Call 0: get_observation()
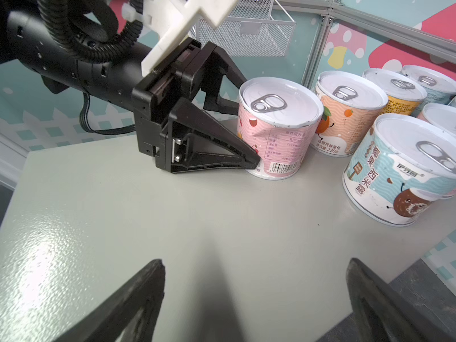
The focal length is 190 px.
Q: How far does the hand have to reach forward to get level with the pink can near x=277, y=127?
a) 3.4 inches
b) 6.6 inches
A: a)
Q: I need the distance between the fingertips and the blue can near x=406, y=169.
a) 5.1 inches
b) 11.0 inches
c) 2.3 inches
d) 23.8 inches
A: a)
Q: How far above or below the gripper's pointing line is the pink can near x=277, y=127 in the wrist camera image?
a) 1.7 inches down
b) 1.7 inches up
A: b)
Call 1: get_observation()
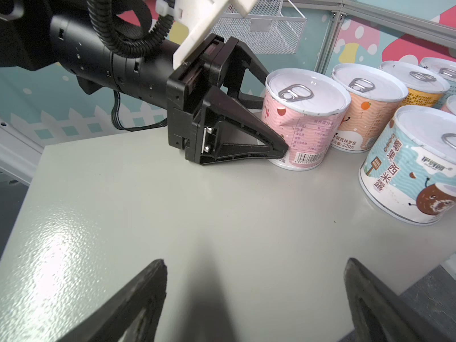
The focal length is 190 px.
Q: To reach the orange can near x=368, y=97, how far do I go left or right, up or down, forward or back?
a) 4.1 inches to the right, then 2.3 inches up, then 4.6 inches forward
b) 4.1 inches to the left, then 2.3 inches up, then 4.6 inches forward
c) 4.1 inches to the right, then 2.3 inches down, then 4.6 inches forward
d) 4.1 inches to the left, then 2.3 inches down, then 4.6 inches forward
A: a)
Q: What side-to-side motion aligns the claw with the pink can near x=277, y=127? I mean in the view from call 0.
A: 0.8 inches to the right
